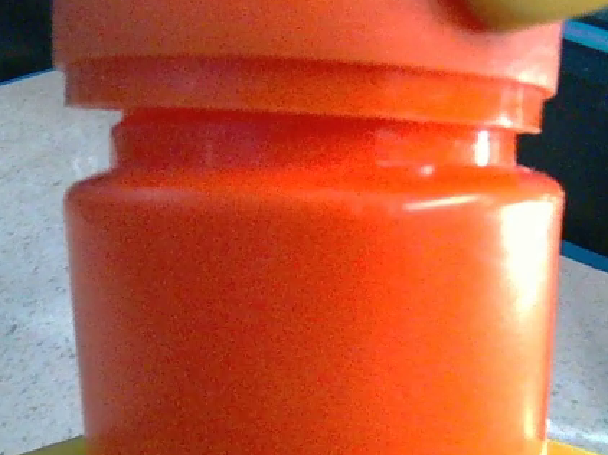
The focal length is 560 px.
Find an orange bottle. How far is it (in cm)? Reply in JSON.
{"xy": [313, 245], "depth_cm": 4.4}
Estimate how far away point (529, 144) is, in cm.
62.3
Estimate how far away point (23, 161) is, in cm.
51.5
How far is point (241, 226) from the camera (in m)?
0.044
